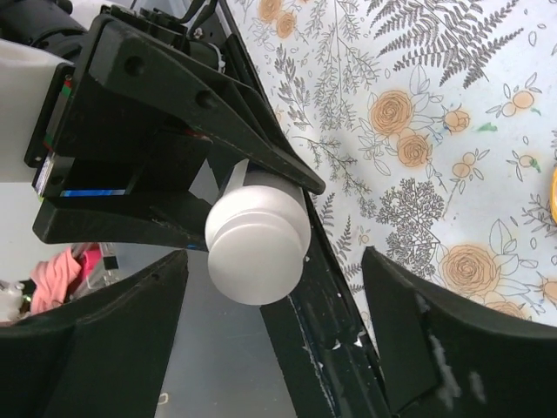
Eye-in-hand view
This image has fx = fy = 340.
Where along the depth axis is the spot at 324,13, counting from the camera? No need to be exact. approximately 35 centimeters
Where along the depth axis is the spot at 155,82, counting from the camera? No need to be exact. approximately 14 centimeters
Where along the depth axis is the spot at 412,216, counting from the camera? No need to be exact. approximately 29 centimeters
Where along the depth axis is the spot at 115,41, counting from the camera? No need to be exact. approximately 12 centimeters
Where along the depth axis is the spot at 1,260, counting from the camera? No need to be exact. approximately 87 centimeters
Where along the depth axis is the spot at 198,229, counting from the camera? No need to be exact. approximately 19 centimeters
